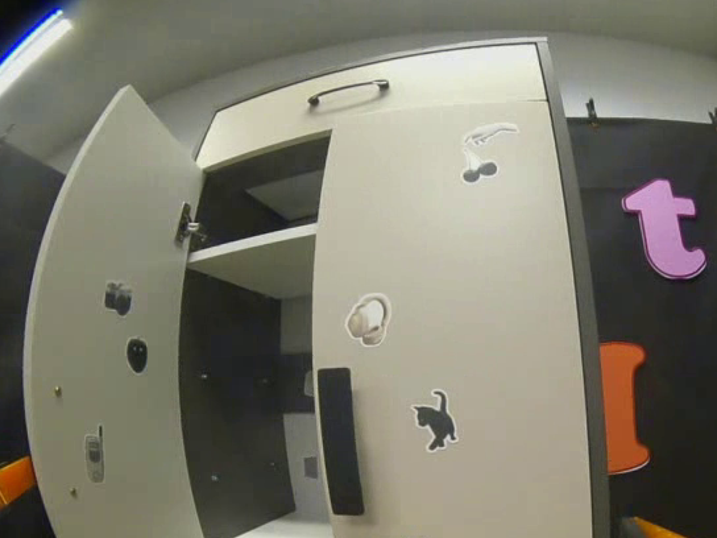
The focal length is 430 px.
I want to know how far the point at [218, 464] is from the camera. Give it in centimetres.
That's 55.8 centimetres.
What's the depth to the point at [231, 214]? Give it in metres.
Its depth is about 0.685 metres.
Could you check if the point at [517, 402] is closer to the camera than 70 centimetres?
yes
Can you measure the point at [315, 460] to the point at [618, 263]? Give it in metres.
They're about 0.826 metres apart.
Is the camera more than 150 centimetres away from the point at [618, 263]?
no
